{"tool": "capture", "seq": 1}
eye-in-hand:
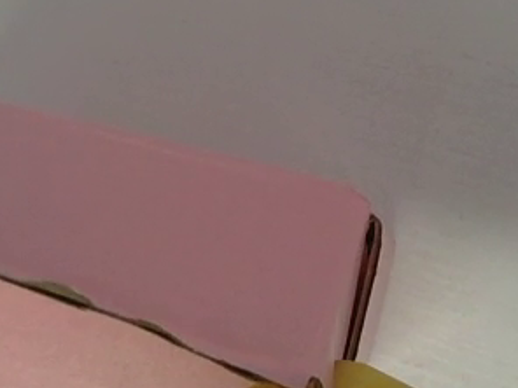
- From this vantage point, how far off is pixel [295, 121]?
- about 20.6 centimeters
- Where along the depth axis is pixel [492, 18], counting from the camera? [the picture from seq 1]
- about 19.5 centimeters
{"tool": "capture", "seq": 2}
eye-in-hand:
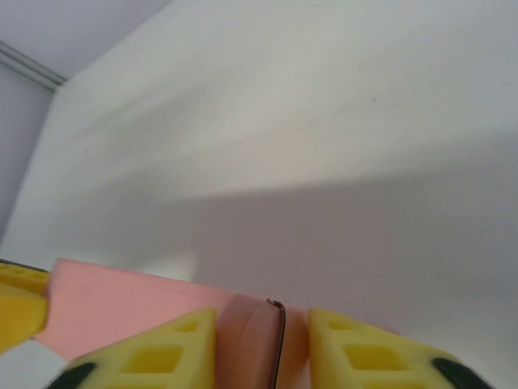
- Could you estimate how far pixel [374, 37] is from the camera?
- about 22.3 centimeters
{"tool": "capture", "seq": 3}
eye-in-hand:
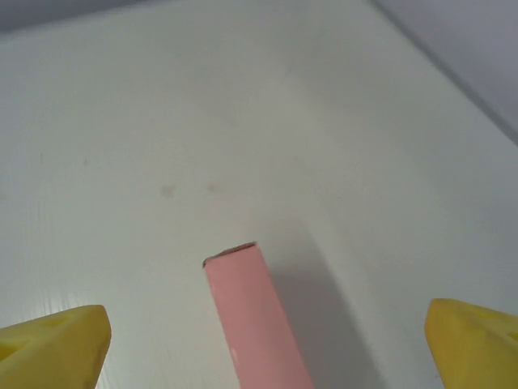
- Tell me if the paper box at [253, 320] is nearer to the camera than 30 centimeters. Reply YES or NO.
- YES
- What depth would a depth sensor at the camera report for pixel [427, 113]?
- about 42.3 centimeters
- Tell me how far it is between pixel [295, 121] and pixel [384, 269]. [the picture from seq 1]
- about 5.1 centimeters
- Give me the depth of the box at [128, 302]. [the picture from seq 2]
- about 12.4 centimeters
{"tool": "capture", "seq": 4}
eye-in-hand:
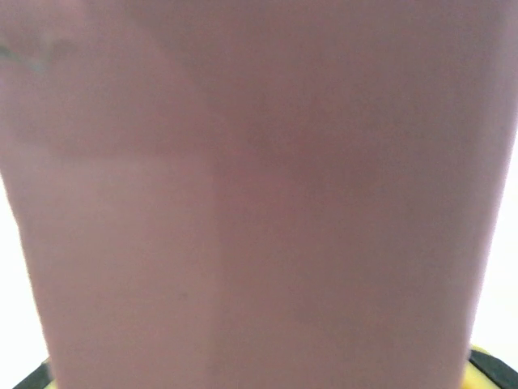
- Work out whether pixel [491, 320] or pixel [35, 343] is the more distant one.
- pixel [491, 320]
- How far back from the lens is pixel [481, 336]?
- about 42.3 centimeters
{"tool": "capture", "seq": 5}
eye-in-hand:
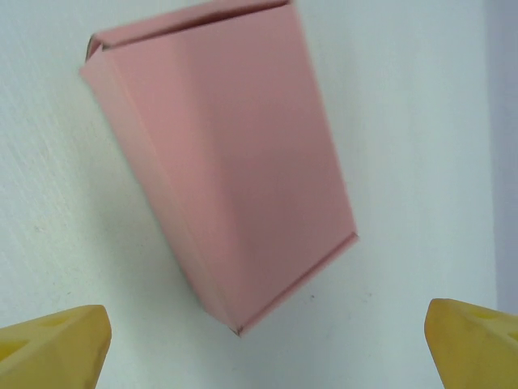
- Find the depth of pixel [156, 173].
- about 13.3 centimeters
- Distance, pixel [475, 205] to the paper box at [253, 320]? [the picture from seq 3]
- about 30.4 centimeters
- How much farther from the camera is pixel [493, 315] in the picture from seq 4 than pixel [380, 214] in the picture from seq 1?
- 21.0 centimeters
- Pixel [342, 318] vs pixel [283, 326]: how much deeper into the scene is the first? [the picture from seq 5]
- about 3.8 centimeters
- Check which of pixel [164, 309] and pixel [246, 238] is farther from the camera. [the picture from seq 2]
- pixel [246, 238]
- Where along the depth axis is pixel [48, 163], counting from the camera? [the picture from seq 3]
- about 38.0 centimeters
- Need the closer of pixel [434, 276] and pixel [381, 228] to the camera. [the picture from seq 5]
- pixel [381, 228]
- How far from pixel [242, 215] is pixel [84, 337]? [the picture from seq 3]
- about 26.9 centimeters
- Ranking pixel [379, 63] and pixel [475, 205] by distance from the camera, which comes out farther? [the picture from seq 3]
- pixel [379, 63]
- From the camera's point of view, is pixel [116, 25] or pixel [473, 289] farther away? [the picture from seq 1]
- pixel [116, 25]
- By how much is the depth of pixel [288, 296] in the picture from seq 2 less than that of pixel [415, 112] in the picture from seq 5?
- 10.4 centimeters
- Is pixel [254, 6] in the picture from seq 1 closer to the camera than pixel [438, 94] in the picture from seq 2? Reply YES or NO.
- NO
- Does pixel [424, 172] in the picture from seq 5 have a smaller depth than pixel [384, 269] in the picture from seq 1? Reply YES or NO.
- NO
